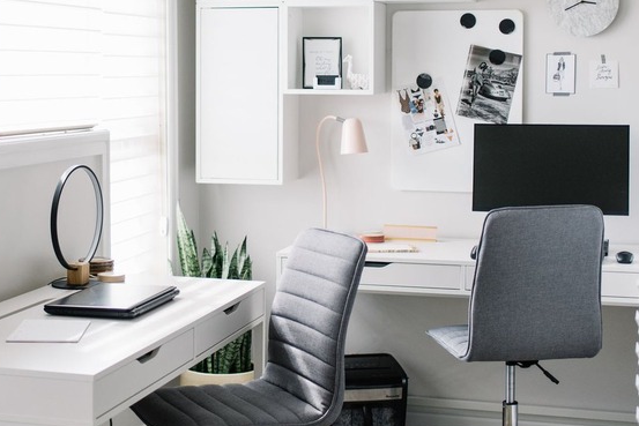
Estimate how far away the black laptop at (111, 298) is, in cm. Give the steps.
Edge pixels: (44, 310), (178, 289)
Physical size ≈ 37.0 cm
Size in the image = √((178 - 44)² + (310 - 289)²) = 136 px
Focal length ≈ 1200 px
Depth = focal length × physical size / size in the image = 1200 × 37.0 / 136 = 326.5 cm
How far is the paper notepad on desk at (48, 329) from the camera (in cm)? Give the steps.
Edge pixels: (13, 330), (86, 330)
Physical size ≈ 18.4 cm
Size in the image = 86 - 13 = 73 px
Depth = focal length × physical size / size in the image = 1200 × 18.4 / 73 = 302.5 cm
